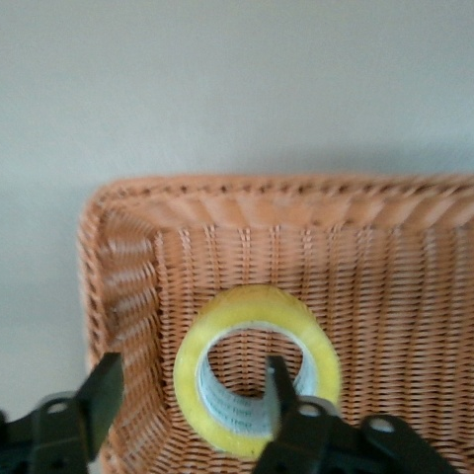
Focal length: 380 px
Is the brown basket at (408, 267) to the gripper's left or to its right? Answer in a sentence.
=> The lateral correction needed for the brown basket at (408, 267) is to the right.
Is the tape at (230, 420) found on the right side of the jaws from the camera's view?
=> Yes
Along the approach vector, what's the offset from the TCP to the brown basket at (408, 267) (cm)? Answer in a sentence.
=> Looking down the gripper's axis, the fingertips are behind the brown basket at (408, 267) by 12.4 cm.
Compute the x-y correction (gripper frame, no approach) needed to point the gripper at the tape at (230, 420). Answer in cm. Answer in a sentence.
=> To center the tape at (230, 420) on the tool axis, the gripper moves 2.0 cm to the right and 7.5 cm down.
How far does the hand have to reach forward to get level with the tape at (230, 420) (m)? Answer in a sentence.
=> Only counting the approach direction, the tape at (230, 420) is forward of the fingertip plane by 0.103 m.
